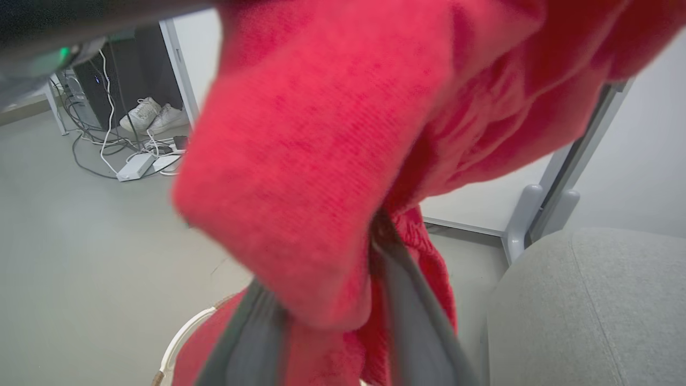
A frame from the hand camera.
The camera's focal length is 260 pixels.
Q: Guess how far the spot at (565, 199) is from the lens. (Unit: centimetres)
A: about 60.4 centimetres
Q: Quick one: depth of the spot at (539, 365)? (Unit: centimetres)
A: about 28.0 centimetres
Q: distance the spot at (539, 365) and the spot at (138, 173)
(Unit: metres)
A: about 1.395 metres
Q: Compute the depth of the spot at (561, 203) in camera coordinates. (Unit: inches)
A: about 24.1 inches
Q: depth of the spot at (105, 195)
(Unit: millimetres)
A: about 997 millimetres
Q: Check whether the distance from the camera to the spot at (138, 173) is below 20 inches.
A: no
